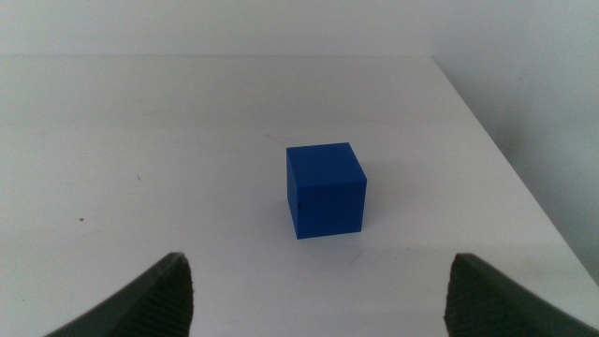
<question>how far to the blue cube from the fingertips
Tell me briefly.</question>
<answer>Measured at the fingertips, my distance to the blue cube is 0.180 m.</answer>
